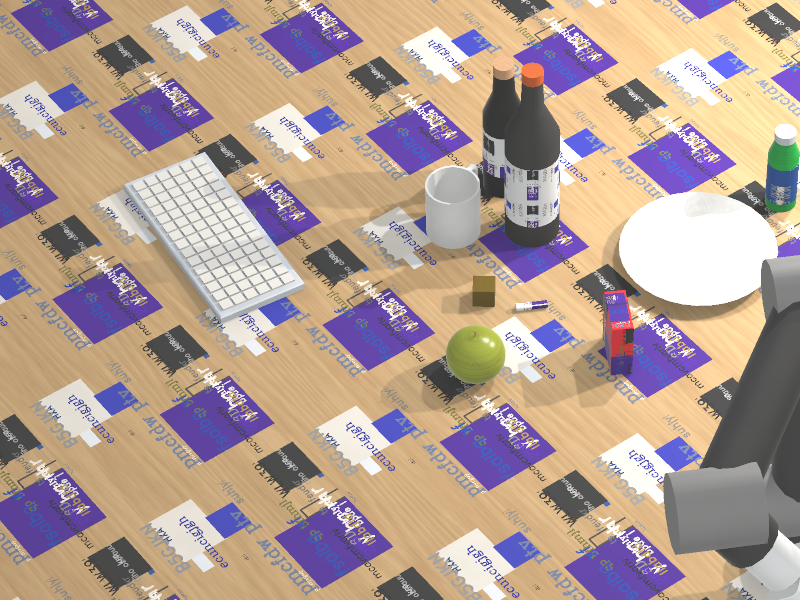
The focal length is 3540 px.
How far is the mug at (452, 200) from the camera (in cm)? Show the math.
True span ≈ 11.4 cm
Edge pixels: (451, 166), (454, 248)
Apparent span = √((454 − 451)² + (248 − 166)²) = 82 px
Distance = focal length × true span ÷ apparent span = 3540 × 11.4 ÷ 82 = 492.1 cm
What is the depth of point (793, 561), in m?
4.08
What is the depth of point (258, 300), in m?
4.85
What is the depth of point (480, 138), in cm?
507.4
